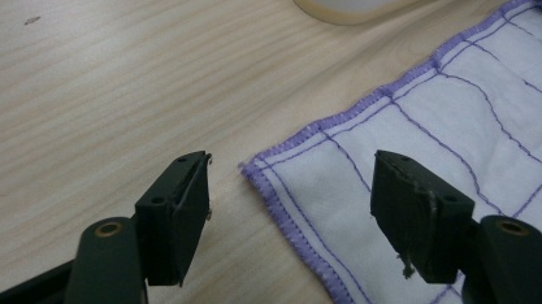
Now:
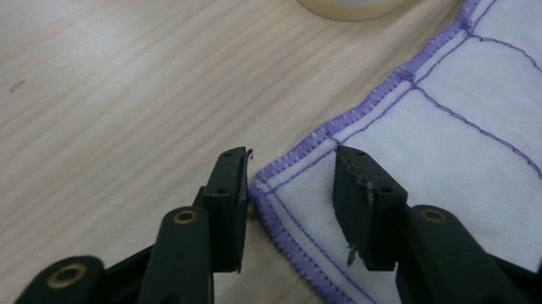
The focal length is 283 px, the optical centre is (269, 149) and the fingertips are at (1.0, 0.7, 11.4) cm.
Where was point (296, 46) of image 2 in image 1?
[286, 34]
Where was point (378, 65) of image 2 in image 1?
[350, 60]
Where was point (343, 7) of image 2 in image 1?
[329, 9]
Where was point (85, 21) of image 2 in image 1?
out of view
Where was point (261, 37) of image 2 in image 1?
[259, 22]
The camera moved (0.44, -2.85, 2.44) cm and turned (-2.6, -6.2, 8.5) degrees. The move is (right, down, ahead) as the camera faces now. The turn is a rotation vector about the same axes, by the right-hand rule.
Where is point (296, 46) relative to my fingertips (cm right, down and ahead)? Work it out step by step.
Same point in image 1: (286, 34)
Lens distortion: small
Corrected for the turn = (286, 34) rotated by (2.6, 6.2, -8.5) degrees = (299, 14)
Shift in y = 14 - 46 = -32 px
Pixels from centre = 14 - 149 = -135 px
Depth = (focal length * move down - pixels from centre * move ahead) / shift = (283 * (-2.85) - (-135) * 2.44) / (-32) = (-806.55 - (-329.4)) / (-32) = -477.15 / (-32) = 14.9 cm
Right of the camera = (x - centre x) * depth / focal length = (296 - 269) * 14.9 / 283 = 1.4 cm
Down from the camera = (y - centre y) * depth / focal length = (46 - 149) * 14.9 / 283 = -5.4 cm
From the fingertips = (right, down, depth) - fingertips = (1.4, -5.4, 14.9) - (1.0, 0.7, 11.4) = (0.4, -6.1, 3.5) cm
Is that point where the fingertips would close? no
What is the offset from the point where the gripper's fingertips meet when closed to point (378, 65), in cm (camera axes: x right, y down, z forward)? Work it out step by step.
Same point in image 1: (350, 60)
Lens distortion: small
Corrected for the turn = (350, 60) rotated by (2.6, 6.2, -8.5) degrees = (370, 28)
Shift in y = 28 - 65 = -37 px
Pixels from centre = 28 - 149 = -121 px
Depth = (focal length * move down - pixels from centre * move ahead) / shift = (283 * (-2.85) - (-121) * 2.44) / (-37) = (-806.55 - (-295.24)) / (-37) = -511.31 / (-37) = 13.8 cm
Right of the camera = (x - centre x) * depth / focal length = (378 - 269) * 13.8 / 283 = 5.3 cm
Down from the camera = (y - centre y) * depth / focal length = (65 - 149) * 13.8 / 283 = -4.1 cm
From the fingertips = (right, down, depth) - fingertips = (5.3, -4.1, 13.8) - (1.0, 0.7, 11.4) = (4.3, -4.8, 2.4) cm
Is that point where the fingertips would close? no
